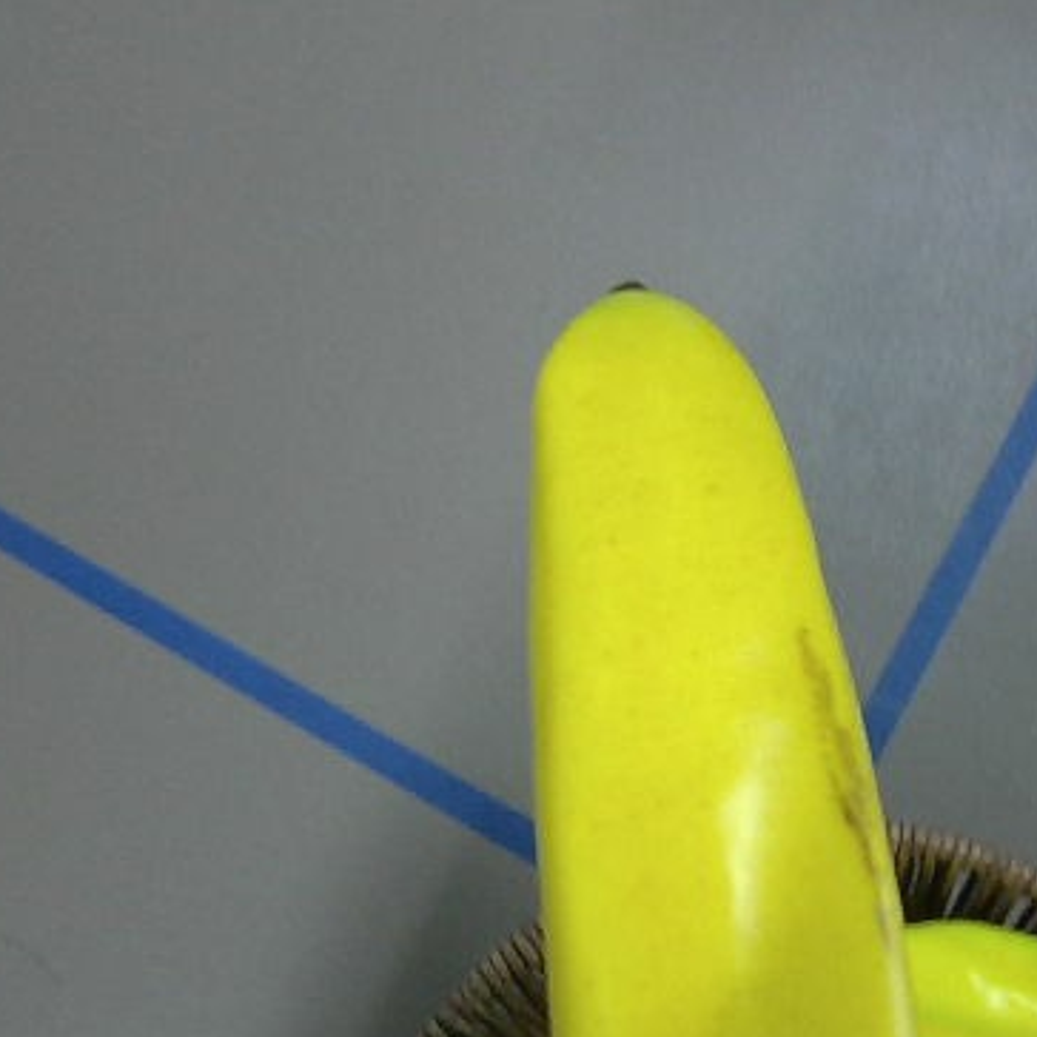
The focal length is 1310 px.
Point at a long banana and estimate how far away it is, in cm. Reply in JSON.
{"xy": [730, 989], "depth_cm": 12.9}
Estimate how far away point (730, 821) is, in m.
0.135
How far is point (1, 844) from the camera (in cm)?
36.5
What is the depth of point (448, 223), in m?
0.404
